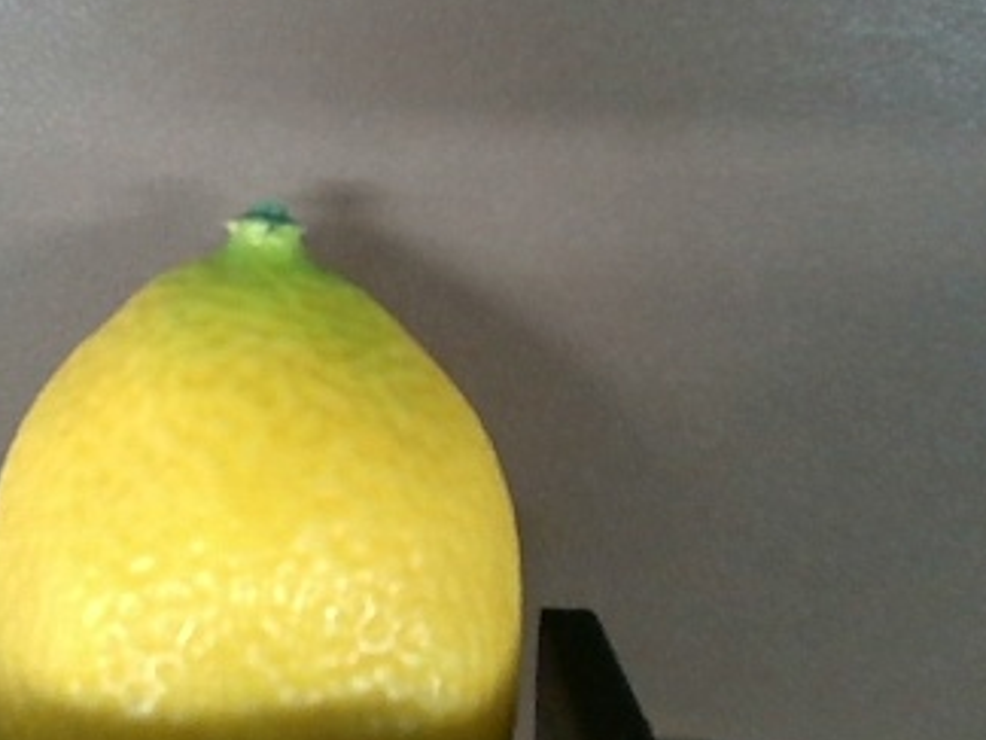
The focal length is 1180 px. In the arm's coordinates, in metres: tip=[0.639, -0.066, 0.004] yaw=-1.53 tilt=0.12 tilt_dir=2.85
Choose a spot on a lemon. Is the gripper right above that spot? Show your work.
Lemon: at (248, 598)
Spot straight below the gripper: (266, 655)
Error right in the image ≈ 0.005 m
Error up in the image ≈ 0.039 m
Image right, in the arm's axes = (cos(yaw), sin(yaw)) = (cos(-1.53), sin(-1.53)) = (0.041, -0.999)
Image up, in the arm's axes = (-sin(yaw), cos(yaw)) = (0.999, 0.041)
Move = error right × image right + error up × image up = 0.005 × (0.041, -0.999) + 0.039 × (0.999, 0.041) = (0.039, -0.003) m
New position = tip + move = (0.639, -0.066) + (0.039, -0.003) = (0.678, -0.069) m
Distance to move = √(0.039² + (-0.003)²) = 0.039 m
Lined up (within 0.02 m)? 0.039 ≥ 0.02, so no
